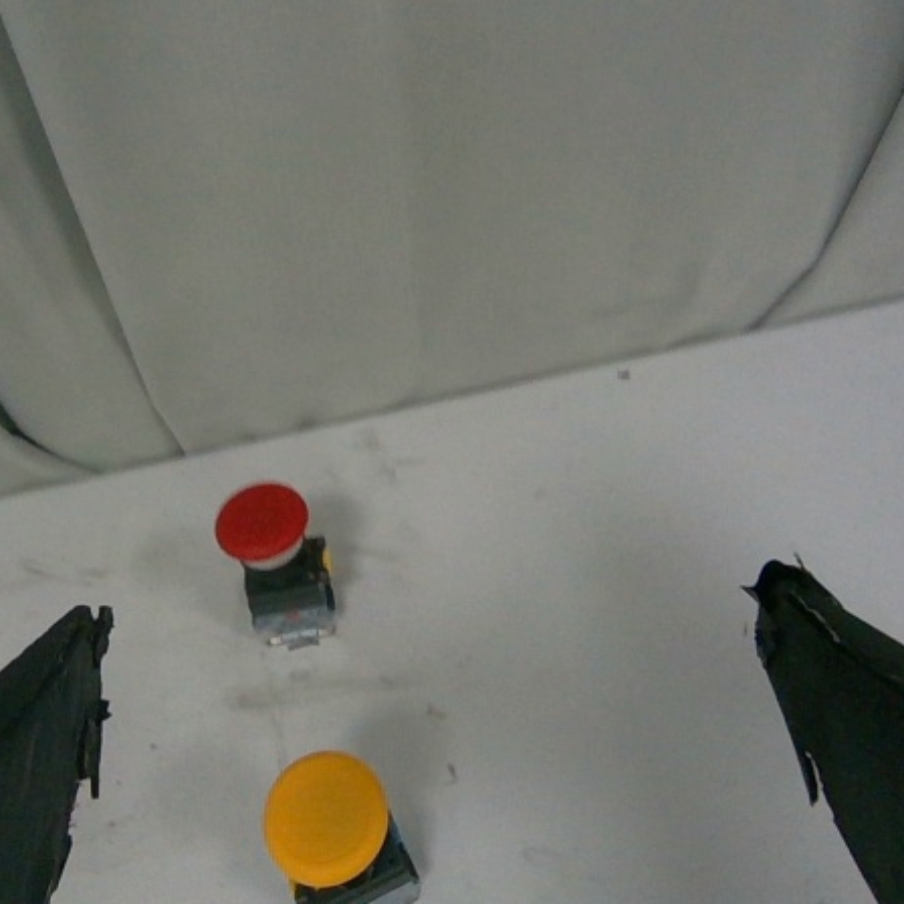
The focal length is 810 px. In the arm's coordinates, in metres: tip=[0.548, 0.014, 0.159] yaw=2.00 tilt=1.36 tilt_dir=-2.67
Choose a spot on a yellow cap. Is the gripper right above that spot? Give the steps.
Yellow cap: at (325, 804)
Spot straight below the gripper: below the image
Offset right in the image ~ -0.040 m
Offset up in the image ~ 0.043 m
Image right, in the arm's axes = (cos(yaw), sin(yaw)) = (cos(2.00), sin(2.00)) = (-0.416, 0.909)
Image up, in the arm's axes = (-sin(yaw), cos(yaw)) = (-0.909, -0.416)
Move = offset right * image right + offset up * image up = -0.040 * (-0.416, 0.909) + 0.043 * (-0.909, -0.416) = (-0.022, -0.054) m
New position = tip + move = (0.548, 0.014) + (-0.022, -0.054) = (0.526, -0.040) m
Length of the move = sqrt((-0.022)**2 + (-0.054)**2) = 0.058 m
Lined up (within 0.02 m)? 0.058 >= 0.02, so no
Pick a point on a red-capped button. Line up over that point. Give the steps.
Red-capped button: at (263, 521)
Spot straight below the gripper: below the image
Offset right in the image ~ -0.065 m
Offset up in the image ~ 0.153 m
Image right, in the arm's axes = (cos(yaw), sin(yaw)) = (cos(2.00), sin(2.00)) = (-0.416, 0.909)
Image up, in the arm's axes = (-sin(yaw), cos(yaw)) = (-0.909, -0.416)
Move = offset right * image right + offset up * image up = -0.065 * (-0.416, 0.909) + 0.153 * (-0.909, -0.416) = (-0.112, -0.123) m
New position = tip + move = (0.548, 0.014) + (-0.112, -0.123) = (0.436, -0.109) m
Length of the move = sqrt((-0.112)**2 + (-0.123)**2) = 0.166 m
Lined up to begin with (within 0.02 m)? 0.166 >= 0.02, so no
